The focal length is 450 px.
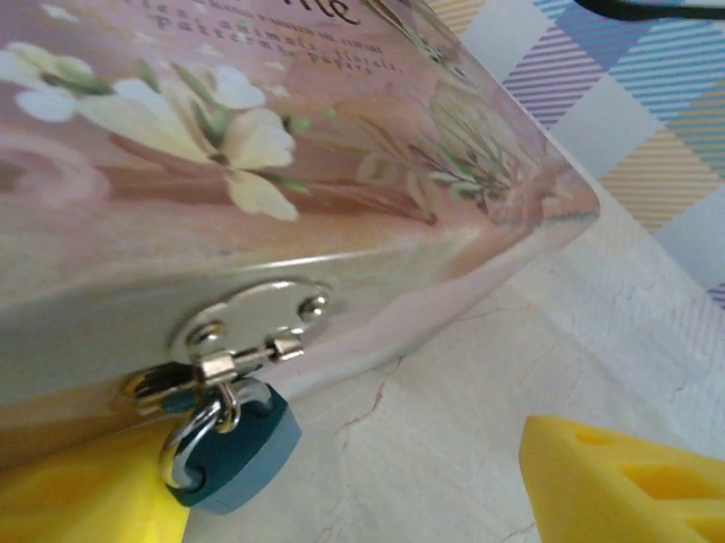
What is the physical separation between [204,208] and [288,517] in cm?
9.3

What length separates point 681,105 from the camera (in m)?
0.473

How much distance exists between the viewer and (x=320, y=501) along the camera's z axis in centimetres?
12.2

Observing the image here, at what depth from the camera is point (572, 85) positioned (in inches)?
20.89

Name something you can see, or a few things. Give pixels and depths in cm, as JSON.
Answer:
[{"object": "polished oval hasp", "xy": [255, 322], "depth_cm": 6.4}, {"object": "padlock", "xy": [236, 451], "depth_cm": 7.7}, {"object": "glossy pink flower-printed tin", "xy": [284, 170], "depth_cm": 6.8}]

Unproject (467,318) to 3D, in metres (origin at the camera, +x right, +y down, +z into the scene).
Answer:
(0.052, 0.021, 0.208)

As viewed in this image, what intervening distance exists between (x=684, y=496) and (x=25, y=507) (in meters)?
0.097

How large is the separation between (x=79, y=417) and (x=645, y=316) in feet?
1.204

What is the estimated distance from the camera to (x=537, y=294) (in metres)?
0.258

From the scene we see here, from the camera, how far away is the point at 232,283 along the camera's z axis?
55 millimetres

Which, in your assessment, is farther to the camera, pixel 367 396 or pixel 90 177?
pixel 367 396

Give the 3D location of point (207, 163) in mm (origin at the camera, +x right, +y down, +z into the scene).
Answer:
(-21, -15, 61)

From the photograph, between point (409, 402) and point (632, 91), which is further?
point (632, 91)

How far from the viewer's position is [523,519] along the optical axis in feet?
0.510

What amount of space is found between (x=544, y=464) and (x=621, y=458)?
1.6 centimetres

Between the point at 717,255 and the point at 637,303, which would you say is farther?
the point at 717,255

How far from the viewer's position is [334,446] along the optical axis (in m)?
0.134

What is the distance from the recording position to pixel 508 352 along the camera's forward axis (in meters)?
0.210
